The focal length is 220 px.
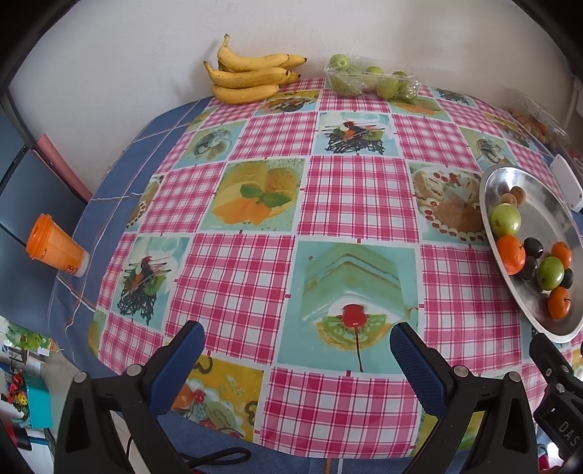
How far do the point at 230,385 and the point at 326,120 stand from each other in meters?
0.373

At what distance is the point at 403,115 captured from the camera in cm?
28.8

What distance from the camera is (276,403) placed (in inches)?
5.98

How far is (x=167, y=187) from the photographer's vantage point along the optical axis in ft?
1.012

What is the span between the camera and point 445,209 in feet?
0.671

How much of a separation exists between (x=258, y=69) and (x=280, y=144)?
0.793ft

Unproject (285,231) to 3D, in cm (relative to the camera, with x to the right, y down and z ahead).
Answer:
(-1.0, -2.6, 22.7)

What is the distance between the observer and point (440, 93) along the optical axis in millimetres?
323

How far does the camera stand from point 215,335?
7.44 inches

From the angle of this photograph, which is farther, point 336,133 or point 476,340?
point 336,133

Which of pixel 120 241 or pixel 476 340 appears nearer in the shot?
pixel 476 340

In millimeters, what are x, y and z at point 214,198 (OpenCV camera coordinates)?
(-105, -77, 272)

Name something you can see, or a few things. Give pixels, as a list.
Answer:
- steel plate (547,218)
- orange cup (56,248)

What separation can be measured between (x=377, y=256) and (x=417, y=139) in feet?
0.689

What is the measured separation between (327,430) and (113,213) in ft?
1.565

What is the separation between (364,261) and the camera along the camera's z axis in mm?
197

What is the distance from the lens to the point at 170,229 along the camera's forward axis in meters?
0.262

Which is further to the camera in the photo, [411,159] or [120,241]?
[120,241]
